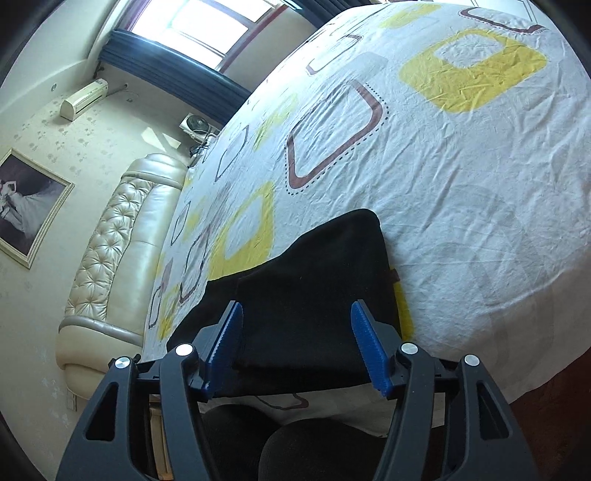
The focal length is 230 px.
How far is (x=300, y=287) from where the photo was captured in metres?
0.221

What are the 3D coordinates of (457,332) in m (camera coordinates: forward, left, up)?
(0.126, -0.116, -0.062)

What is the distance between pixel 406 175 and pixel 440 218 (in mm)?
65

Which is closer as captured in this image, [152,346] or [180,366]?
[180,366]

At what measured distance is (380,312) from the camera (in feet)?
0.518

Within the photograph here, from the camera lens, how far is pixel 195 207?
39.64 inches

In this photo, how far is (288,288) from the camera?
0.232 metres

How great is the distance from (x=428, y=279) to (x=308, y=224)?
0.178m

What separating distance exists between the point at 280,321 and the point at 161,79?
11.232 feet

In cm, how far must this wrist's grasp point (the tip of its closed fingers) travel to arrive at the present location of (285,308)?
10.3

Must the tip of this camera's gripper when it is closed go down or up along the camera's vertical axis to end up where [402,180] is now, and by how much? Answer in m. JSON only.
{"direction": "up", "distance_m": 0.106}

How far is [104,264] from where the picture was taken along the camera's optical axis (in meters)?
1.028

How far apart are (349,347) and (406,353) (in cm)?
10.0

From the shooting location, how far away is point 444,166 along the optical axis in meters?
0.174

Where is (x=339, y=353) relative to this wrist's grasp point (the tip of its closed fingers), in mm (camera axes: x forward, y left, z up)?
(37, -33, -49)

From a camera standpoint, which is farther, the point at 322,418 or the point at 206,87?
the point at 206,87

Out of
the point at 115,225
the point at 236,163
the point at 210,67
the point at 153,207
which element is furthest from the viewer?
the point at 210,67

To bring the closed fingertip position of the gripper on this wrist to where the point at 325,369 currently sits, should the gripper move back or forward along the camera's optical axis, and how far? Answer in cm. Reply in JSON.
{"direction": "forward", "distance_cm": 3.7}

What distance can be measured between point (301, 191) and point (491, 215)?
0.876 feet

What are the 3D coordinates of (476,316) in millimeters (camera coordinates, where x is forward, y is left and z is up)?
(118, -127, -49)

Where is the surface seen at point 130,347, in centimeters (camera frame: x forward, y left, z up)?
(89.5, 90.6, -54.3)

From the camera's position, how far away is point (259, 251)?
37.5 centimetres

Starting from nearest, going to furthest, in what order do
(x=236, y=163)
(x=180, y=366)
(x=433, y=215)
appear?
(x=180, y=366) < (x=433, y=215) < (x=236, y=163)

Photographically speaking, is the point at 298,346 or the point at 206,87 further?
the point at 206,87

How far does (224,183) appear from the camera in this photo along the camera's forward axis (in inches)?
29.13

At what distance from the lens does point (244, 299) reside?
11.19 inches

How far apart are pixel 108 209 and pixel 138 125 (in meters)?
1.505
